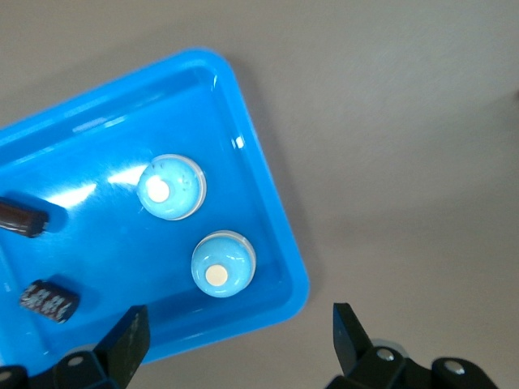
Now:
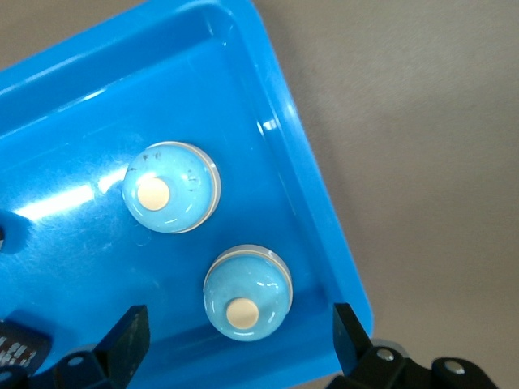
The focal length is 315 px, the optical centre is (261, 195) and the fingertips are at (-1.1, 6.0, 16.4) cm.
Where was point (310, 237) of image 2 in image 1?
[268, 226]
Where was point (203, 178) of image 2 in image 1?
[193, 182]
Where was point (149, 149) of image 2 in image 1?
[156, 161]
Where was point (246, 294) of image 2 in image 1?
[220, 262]
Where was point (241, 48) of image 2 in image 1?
[220, 93]
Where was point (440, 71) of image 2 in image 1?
[362, 110]
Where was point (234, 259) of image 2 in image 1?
[213, 239]
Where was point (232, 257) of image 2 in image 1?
[212, 238]
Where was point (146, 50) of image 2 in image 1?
[154, 92]
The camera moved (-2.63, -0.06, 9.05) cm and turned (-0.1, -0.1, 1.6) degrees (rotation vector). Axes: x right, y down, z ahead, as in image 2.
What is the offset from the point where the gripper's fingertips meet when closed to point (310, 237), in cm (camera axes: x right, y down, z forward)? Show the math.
In image 1: (268, 226)
Lens distortion: small
With the camera's turn undone = (268, 226) rotated by (0.1, 0.1, -1.6) degrees = (269, 225)
Disparity in x = 269 - 310 = -41 px
Pixels from centre = 269 - 261 = 8 px
Depth = (focal length * move right - pixels from centre * move ahead) / disparity = (315 * (-2.63) - 8 * 9.05) / (-41) = (-828.45 - 72.4) / (-41) = -900.85 / (-41) = 22.0 cm
Right of the camera = (x - centre x) * depth / focal length = (310 - 261) * 22.0 / 315 = 3.4 cm
Down from the camera = (y - centre y) * depth / focal length = (237 - 195) * 22.0 / 315 = 2.9 cm
From the fingertips = (right, down, depth) - fingertips = (3.4, 2.9, 22.0) - (-1.1, 6.0, 16.4) = (4.5, -3.1, 5.6) cm
Between the fingers? no
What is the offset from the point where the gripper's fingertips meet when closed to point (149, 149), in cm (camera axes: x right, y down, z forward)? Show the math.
In image 1: (156, 161)
Lens distortion: small
With the camera's turn undone = (156, 161) rotated by (0.1, 0.1, -1.6) degrees = (156, 163)
Disparity in y = 163 - 149 = 14 px
Pixels from centre = 163 - 195 = -32 px
Depth = (focal length * move down - pixels from centre * move ahead) / disparity = (315 * (-0.06) - (-32) * 9.05) / 14 = (-18.9 - (-289.6)) / 14 = 270.7 / 14 = 19.3 cm
Right of the camera = (x - centre x) * depth / focal length = (149 - 261) * 19.3 / 315 = -6.9 cm
Down from the camera = (y - centre y) * depth / focal length = (149 - 195) * 19.3 / 315 = -2.8 cm
From the fingertips = (right, down, depth) - fingertips = (-6.9, -2.8, 19.3) - (-1.1, 6.0, 16.4) = (-5.8, -8.8, 2.9) cm
Between the fingers? no
